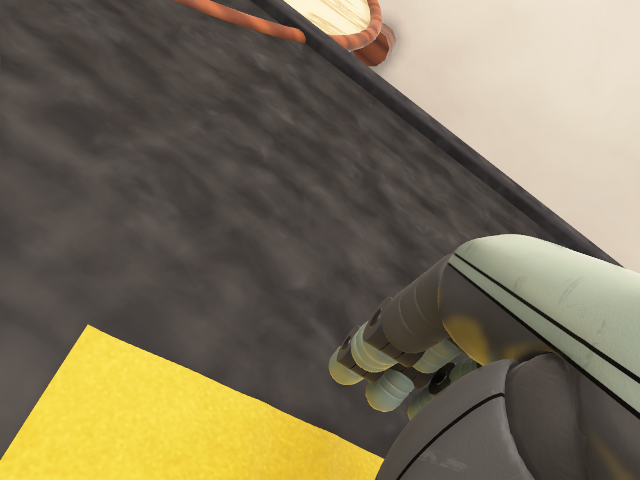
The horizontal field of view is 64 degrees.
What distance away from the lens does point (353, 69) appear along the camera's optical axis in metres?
0.677

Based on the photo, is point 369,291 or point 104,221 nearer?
point 104,221

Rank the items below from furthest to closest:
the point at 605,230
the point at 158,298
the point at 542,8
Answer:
the point at 605,230
the point at 542,8
the point at 158,298

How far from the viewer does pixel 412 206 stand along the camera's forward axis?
53.9cm

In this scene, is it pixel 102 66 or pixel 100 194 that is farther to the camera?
pixel 102 66

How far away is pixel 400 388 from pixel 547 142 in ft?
4.290

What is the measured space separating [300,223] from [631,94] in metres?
1.193

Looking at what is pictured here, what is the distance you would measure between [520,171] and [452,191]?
0.902 meters

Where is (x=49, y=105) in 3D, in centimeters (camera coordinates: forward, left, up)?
(34.3, 18.1, 9.0)

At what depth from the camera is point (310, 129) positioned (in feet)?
1.727

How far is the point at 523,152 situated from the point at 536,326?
4.660ft

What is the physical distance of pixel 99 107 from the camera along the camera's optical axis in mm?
369

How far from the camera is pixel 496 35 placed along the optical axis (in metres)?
1.268

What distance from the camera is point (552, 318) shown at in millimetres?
92

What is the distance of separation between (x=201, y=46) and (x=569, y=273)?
49.0 centimetres

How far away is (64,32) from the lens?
15.95 inches

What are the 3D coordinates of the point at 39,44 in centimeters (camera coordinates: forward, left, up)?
(37.9, 20.8, 14.5)

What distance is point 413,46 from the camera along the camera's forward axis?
52.62 inches

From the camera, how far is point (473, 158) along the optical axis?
2.277ft

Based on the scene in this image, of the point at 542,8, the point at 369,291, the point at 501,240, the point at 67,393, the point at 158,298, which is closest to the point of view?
the point at 501,240

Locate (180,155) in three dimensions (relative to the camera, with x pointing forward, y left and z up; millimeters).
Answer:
(384, 105, 63)

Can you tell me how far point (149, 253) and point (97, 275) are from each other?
0.036 m

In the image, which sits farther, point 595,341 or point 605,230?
point 605,230
